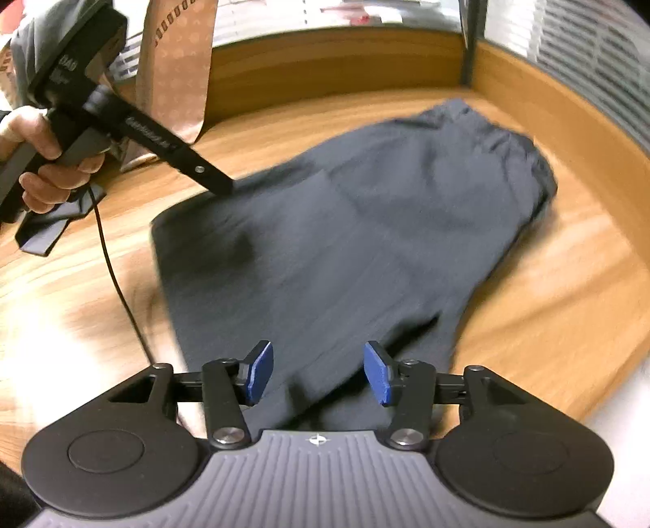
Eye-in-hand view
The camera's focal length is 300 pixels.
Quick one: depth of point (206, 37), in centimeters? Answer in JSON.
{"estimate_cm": 32.2}
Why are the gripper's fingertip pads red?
The gripper's fingertip pads are blue, not red.
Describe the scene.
A dark grey garment lies on a light wooden surface with a raised rim. At the left, a hand holds a black handheld device with a cable, near a patterned pinkish-brown item. A black and grey gripper with blue-tipped fingers is at the bottom of the view.
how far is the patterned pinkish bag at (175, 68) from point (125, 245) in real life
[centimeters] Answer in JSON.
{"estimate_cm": 28.1}
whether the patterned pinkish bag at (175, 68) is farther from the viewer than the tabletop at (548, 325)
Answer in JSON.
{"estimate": true}
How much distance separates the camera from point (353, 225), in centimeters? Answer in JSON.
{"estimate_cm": 26.8}
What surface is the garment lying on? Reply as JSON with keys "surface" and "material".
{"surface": "tabletop", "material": "light wood or wood-look"}
